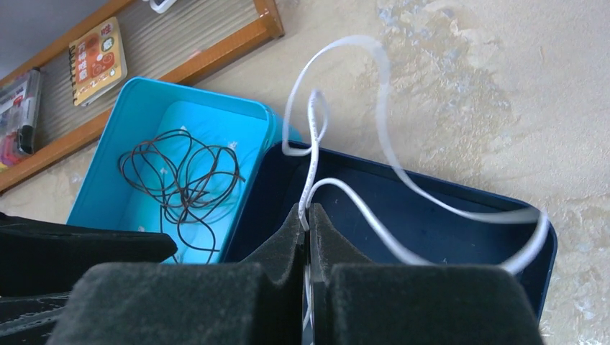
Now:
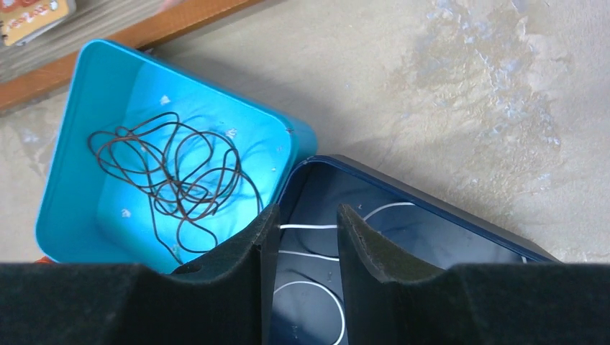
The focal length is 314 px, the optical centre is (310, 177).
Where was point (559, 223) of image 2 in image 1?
[530, 175]
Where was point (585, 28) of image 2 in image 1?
[504, 18]
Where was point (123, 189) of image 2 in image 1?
[141, 208]
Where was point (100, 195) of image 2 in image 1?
[122, 216]
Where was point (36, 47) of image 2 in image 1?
[95, 106]
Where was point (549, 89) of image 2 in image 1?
[488, 65]
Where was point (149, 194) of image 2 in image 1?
[161, 204]
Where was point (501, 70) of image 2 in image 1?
[444, 58]
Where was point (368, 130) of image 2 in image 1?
[343, 123]
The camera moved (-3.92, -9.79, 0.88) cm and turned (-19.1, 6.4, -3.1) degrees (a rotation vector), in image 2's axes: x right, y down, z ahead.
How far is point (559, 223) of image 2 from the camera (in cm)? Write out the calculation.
In image 1: (530, 175)
Lens distortion: small
Without the rotation = (530, 175) rotated by (19.1, -6.4, 3.1) degrees = (493, 81)
Parallax in y = 81 − 223 = -142 px
Pixels from centre = 81 − 177 = -96 px
Depth = (focal length × move down − pixels from centre × move ahead) / parallax = (314 × (-9.79) − (-96) × 0.88) / (-142) = (-3074.06 − (-84.48)) / (-142) = -2989.58 / (-142) = 21.1 cm
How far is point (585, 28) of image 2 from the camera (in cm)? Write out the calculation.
In image 1: (504, 18)
Lens distortion: small
Without the rotation = (504, 18) rotated by (19.1, -6.4, 3.1) degrees = (513, -114)
Parallax in y = -114 − 28 = -142 px
Pixels from centre = -114 − 177 = -291 px
Depth = (focal length × move down − pixels from centre × move ahead) / parallax = (314 × (-9.79) − (-291) × 0.88) / (-142) = (-3074.06 − (-256.08)) / (-142) = -2817.98 / (-142) = 19.8 cm
